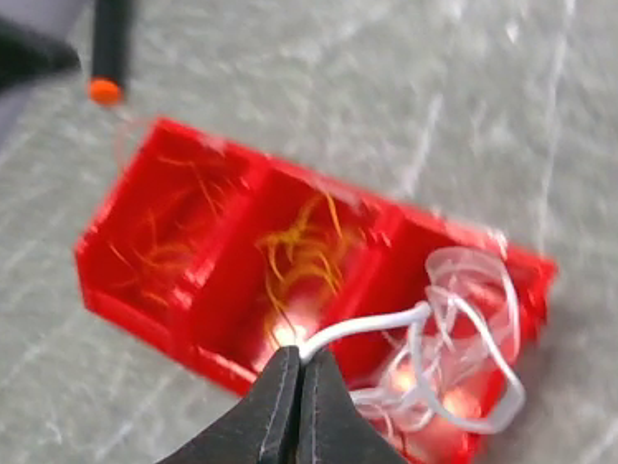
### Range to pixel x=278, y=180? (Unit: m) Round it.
about 0.53m

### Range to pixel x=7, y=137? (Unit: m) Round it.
about 0.76m

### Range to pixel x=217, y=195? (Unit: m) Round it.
about 0.62m

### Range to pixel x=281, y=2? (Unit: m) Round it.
about 0.71m

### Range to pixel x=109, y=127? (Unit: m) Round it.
about 0.71m

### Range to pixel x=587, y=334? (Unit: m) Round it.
about 0.47m

